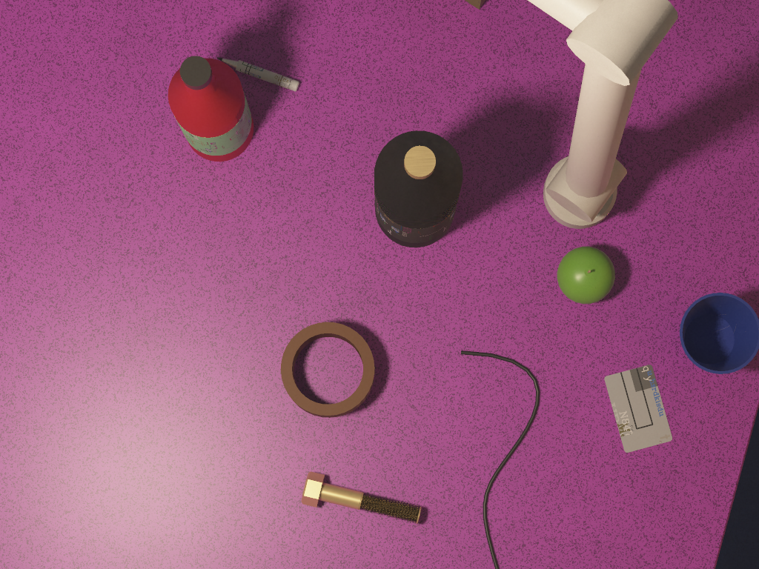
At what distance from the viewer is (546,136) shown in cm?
233.4

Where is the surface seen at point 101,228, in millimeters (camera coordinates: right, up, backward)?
(-305, 61, -2324)

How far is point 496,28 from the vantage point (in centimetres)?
234.7

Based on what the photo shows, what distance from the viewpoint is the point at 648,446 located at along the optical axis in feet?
7.535

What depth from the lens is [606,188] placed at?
2.216 metres

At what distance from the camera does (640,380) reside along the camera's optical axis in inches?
90.72

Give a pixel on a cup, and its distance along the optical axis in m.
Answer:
(720, 333), 2.307 m

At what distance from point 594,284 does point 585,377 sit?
0.111 meters

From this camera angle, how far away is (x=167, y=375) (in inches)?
90.80

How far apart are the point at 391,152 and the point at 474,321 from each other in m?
0.306

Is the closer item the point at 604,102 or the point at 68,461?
the point at 604,102

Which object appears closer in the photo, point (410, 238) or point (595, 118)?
point (595, 118)

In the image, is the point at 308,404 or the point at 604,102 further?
the point at 308,404

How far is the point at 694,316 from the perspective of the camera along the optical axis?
229.7 centimetres

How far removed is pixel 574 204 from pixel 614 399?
0.234 meters

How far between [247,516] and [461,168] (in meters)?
0.471

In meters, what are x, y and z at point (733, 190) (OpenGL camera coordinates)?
(0.389, 0.103, -2.327)

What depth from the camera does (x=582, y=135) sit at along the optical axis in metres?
1.942
